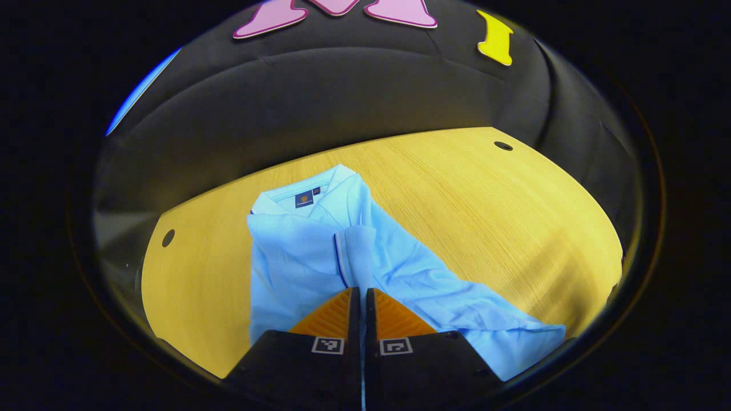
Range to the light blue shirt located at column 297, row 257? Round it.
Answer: Approx. 7 inches
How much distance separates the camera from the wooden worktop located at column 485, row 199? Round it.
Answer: Approx. 9 inches
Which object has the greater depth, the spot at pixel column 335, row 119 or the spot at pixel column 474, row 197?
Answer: The spot at pixel column 335, row 119
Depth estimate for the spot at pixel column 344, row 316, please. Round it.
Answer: Approx. 4 inches
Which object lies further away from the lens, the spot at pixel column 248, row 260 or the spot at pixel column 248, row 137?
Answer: The spot at pixel column 248, row 137
